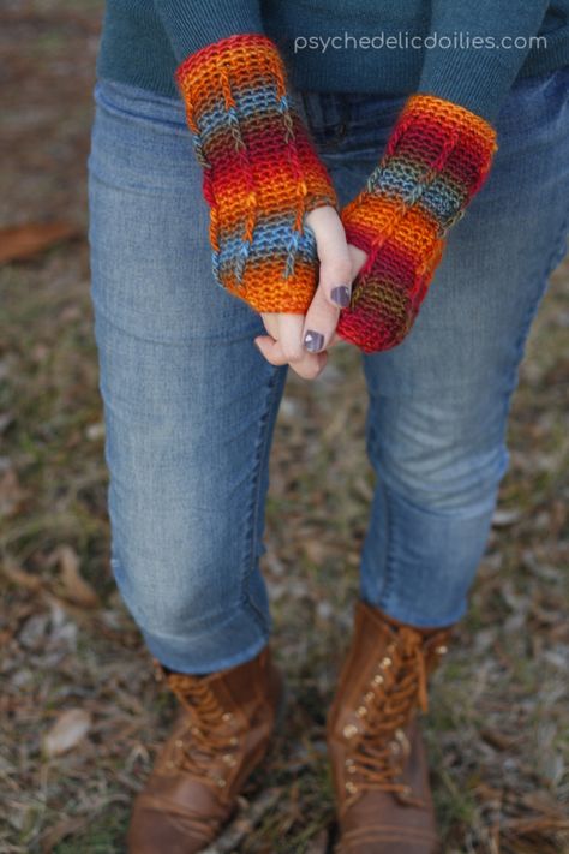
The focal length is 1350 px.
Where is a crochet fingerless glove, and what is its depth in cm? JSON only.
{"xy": [253, 172], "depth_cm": 87.5}
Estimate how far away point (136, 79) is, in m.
0.973
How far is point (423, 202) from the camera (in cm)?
89.9
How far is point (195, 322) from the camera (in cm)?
98.3
